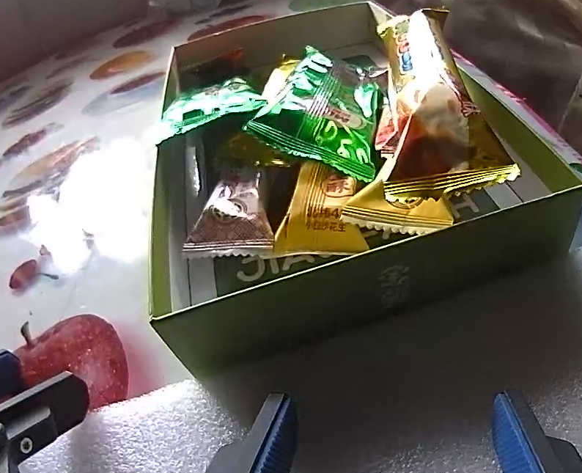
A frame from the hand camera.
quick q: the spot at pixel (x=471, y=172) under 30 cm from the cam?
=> yes
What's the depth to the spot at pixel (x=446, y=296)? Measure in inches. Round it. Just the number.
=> 6
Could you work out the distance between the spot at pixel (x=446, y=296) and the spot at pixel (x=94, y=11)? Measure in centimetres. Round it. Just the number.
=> 71
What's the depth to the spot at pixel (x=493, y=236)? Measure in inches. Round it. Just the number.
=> 5
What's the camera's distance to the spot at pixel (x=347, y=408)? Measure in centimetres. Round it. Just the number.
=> 13
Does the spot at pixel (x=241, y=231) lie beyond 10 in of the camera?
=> no
